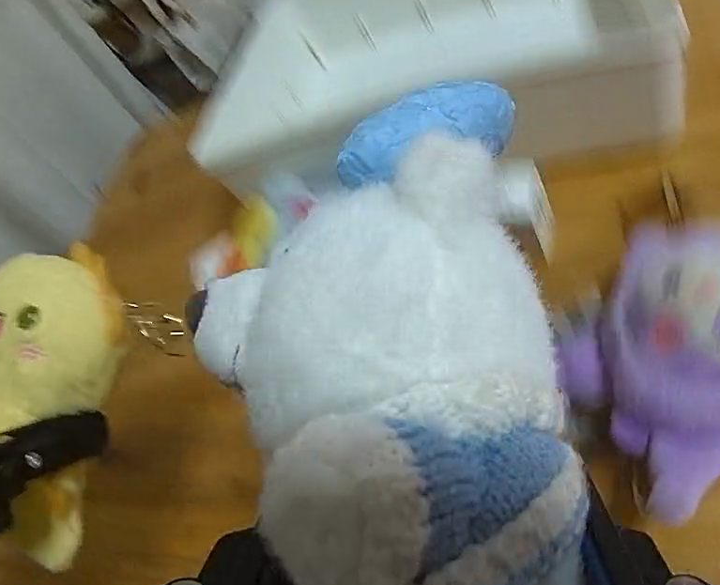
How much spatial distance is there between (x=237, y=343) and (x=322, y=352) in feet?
0.067

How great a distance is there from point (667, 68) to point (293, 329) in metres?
0.263

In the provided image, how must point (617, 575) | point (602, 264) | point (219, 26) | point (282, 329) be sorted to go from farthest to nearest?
point (219, 26)
point (602, 264)
point (282, 329)
point (617, 575)

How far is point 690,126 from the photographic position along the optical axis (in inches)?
12.24

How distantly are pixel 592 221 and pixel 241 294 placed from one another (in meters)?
0.254

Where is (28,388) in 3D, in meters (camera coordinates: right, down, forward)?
(-0.108, 0.029, 0.164)

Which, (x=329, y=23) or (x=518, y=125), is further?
(x=329, y=23)

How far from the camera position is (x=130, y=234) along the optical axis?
539 millimetres

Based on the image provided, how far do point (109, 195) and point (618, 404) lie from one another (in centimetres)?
59.6

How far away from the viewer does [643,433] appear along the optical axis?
0.186 metres

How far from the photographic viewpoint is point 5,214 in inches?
25.01

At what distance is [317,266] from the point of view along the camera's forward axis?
10.0cm

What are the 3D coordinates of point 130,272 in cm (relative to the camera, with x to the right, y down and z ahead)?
(-20.9, -2.0, 49.9)

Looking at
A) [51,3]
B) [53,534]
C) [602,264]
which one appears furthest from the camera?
[51,3]

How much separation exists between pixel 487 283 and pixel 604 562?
0.050 m

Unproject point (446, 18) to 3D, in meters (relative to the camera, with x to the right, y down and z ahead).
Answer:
(0.073, -0.255, 0.489)

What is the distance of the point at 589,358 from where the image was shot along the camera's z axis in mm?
222

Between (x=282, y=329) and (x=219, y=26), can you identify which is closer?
(x=282, y=329)

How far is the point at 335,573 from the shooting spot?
0.072 metres

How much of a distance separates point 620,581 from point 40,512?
18.6 centimetres

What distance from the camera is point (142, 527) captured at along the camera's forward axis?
1.089 ft

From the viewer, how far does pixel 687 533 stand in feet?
0.640

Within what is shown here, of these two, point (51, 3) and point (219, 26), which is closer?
point (51, 3)
